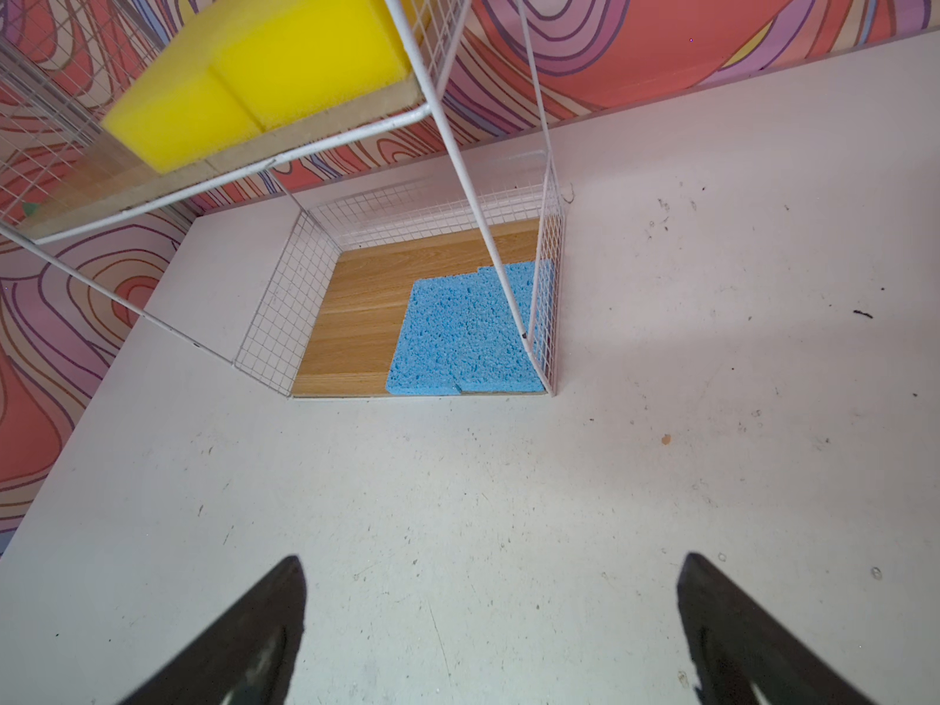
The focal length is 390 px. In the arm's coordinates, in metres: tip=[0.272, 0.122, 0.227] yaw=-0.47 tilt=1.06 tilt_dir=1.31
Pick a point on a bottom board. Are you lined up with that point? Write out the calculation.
Bottom board: pixel (345, 365)
Going straight down, the gripper lands at: (590, 599)
Error right in the image ≈ -0.227 m
Error up in the image ≈ 0.208 m
Image right, in the arm's axes = (cos(yaw), sin(yaw)) = (cos(-0.47), sin(-0.47)) = (0.892, -0.453)
Image up, in the arm's axes = (-sin(yaw), cos(yaw)) = (0.453, 0.892)
Move = error right × image right + error up × image up = -0.227 × (0.892, -0.453) + 0.208 × (0.453, 0.892) = (-0.108, 0.288) m
Goal = tip + move = (0.272, 0.122) + (-0.108, 0.288) = (0.164, 0.410) m
Length of the move = √((-0.108)² + 0.288²) = 0.308 m
Lined up (within 0.02 m)? 0.308 ≥ 0.02, so no
